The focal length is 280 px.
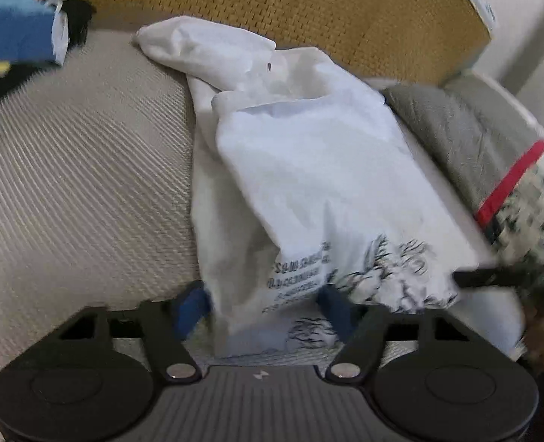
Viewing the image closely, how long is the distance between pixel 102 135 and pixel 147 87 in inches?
2.97

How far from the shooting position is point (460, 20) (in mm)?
489

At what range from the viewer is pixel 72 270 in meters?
0.106

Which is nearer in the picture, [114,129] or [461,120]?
[114,129]

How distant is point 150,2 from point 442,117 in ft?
1.790

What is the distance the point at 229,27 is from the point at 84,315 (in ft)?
1.412

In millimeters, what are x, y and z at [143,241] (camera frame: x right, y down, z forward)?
(-64, 10, 131)

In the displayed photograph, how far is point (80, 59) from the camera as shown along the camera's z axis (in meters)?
0.195

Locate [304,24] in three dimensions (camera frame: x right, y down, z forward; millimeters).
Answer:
(65, -379, 446)

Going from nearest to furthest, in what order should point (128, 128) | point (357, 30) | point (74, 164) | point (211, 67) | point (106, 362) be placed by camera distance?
point (106, 362)
point (74, 164)
point (128, 128)
point (211, 67)
point (357, 30)

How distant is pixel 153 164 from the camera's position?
0.160m

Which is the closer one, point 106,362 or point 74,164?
point 106,362

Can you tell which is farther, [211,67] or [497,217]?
[497,217]

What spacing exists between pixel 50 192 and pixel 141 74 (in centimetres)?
15.1

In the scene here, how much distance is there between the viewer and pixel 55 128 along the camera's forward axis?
14.3 cm

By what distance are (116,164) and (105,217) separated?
0.128ft

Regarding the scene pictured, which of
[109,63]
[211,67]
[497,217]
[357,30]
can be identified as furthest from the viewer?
[357,30]

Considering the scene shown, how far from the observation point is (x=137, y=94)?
0.192 metres

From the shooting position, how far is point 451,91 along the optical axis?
47.2cm

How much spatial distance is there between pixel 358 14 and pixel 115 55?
0.496 meters

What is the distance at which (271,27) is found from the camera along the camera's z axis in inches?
16.95

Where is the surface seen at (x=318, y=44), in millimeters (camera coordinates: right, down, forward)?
(98, -357, 486)

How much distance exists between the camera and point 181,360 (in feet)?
0.203
